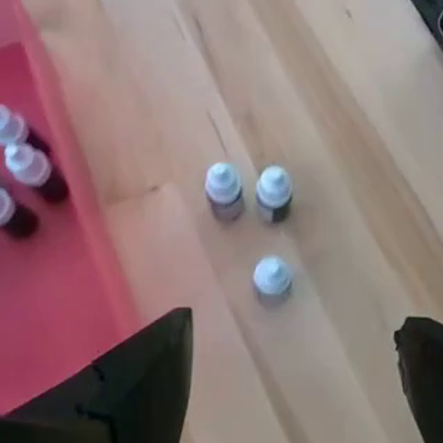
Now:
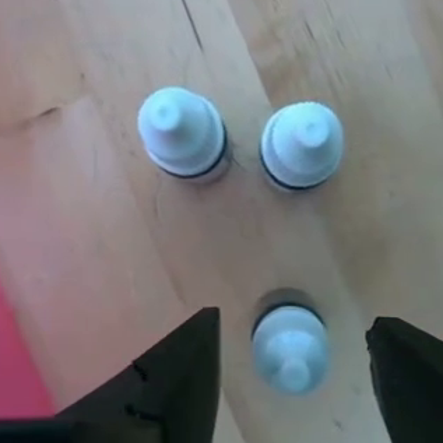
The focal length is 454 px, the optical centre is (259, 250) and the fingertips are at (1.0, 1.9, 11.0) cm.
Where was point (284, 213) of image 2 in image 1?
[271, 236]
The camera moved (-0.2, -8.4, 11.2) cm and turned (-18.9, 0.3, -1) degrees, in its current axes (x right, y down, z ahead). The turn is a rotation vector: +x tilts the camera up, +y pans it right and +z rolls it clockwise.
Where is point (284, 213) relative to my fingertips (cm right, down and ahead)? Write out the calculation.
Same point in image 1: (271, 236)
Lens distortion: small
Corrected for the turn = (271, 236) rotated by (18.9, -0.3, 1) degrees = (271, 79)
Shift in y = 79 - 213 = -134 px
Pixels from centre = 79 - 250 = -171 px
Depth = (focal length × move down - pixels from centre × move ahead) / shift = (454 × (-8.4) - (-171) × 11.2) / (-134) = (-3813.6 - (-1915.2)) / (-134) = -1898.4 / (-134) = 14.2 cm
Right of the camera = (x - centre x) × depth / focal length = (284 - 259) × 14.2 / 454 = 0.8 cm
Down from the camera = (y - centre y) × depth / focal length = (213 - 250) × 14.2 / 454 = -1.2 cm
Offset = (right, down, depth) - fingertips = (0.8, -1.2, 14.2) - (1.0, 1.9, 11.0) = (-0.2, -3.1, 3.2) cm
Between the fingers? no
